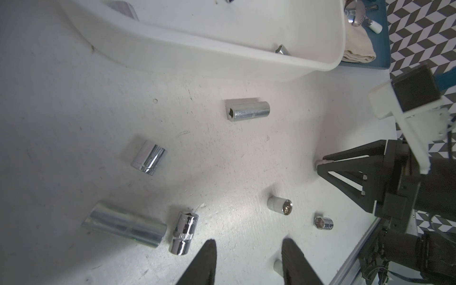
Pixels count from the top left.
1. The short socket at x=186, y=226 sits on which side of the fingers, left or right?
For the short socket at x=186, y=226, it's left.
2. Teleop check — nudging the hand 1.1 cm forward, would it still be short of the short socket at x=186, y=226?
yep
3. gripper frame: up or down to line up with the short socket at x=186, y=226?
Move down.
